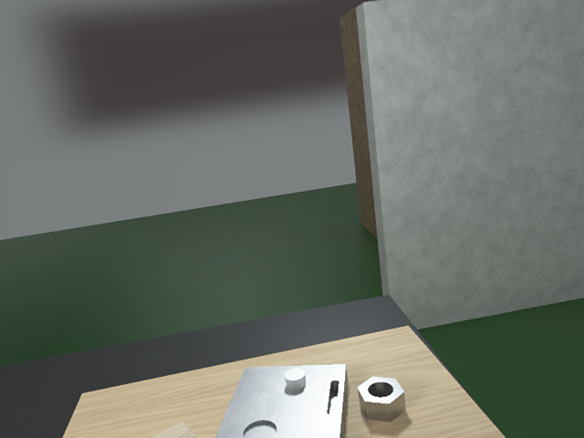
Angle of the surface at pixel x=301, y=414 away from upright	90 deg
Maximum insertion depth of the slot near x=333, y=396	0.5 inches
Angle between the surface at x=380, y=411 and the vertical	0 deg
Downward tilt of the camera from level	15 deg
